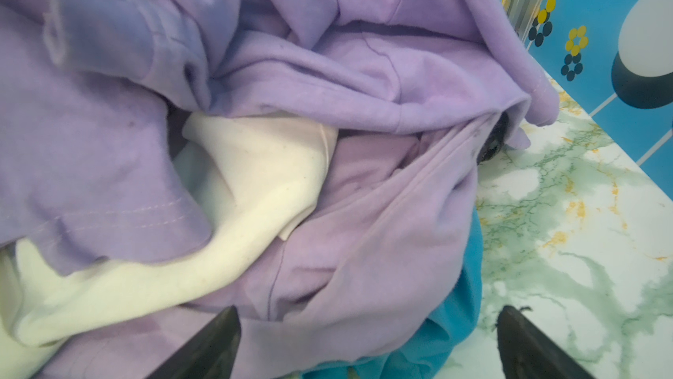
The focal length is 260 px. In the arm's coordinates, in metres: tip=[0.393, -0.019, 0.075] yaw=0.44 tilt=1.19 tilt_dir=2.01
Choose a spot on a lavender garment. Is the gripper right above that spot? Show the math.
Lavender garment: at (340, 289)
Where the gripper would land: (364, 324)
Error right in the picture ~ -0.009 m
Error up in the picture ~ 0.009 m
Picture right, in the arm's axes = (cos(yaw), sin(yaw)) = (cos(0.44), sin(0.44)) = (0.905, 0.426)
Picture up, in the arm's axes = (-sin(yaw), cos(yaw)) = (-0.426, 0.905)
Move = error right * picture right + error up * picture up = -0.009 * (0.905, 0.426) + 0.009 * (-0.426, 0.905) = (-0.012, 0.004) m
New position = tip + move = (0.393, -0.019) + (-0.012, 0.004) = (0.381, -0.015) m
Distance to move = sqrt((-0.012)**2 + 0.004**2) = 0.013 m
Lined up (within 0.02 m)? 0.013 < 0.02, so yes
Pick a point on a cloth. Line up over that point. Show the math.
Cloth: at (395, 374)
Where the gripper would land: (364, 324)
Error right in the picture ~ 0.014 m
Error up in the picture ~ -0.010 m
Picture right, in the arm's axes = (cos(yaw), sin(yaw)) = (cos(0.44), sin(0.44)) = (0.905, 0.426)
Picture up, in the arm's axes = (-sin(yaw), cos(yaw)) = (-0.426, 0.905)
Move = error right * picture right + error up * picture up = 0.014 * (0.905, 0.426) + (-0.010) * (-0.426, 0.905) = (0.017, -0.003) m
New position = tip + move = (0.393, -0.019) + (0.017, -0.003) = (0.410, -0.022) m
Distance to move = sqrt(0.017**2 + (-0.003)**2) = 0.017 m
Lined up before the move (within 0.02 m)? 0.017 < 0.02, so yes
